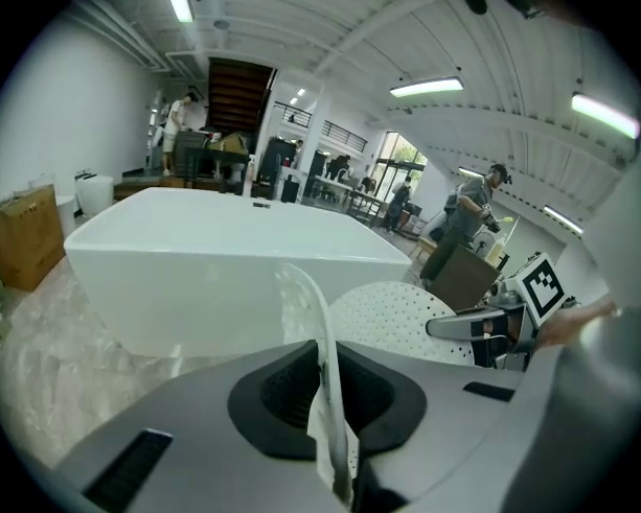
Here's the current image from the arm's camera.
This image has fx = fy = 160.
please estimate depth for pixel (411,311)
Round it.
19 centimeters
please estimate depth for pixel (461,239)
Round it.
144 centimeters
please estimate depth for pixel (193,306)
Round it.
41 centimeters
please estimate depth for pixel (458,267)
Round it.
123 centimeters
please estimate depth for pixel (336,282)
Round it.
60 centimeters
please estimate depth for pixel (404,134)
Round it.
345 centimeters
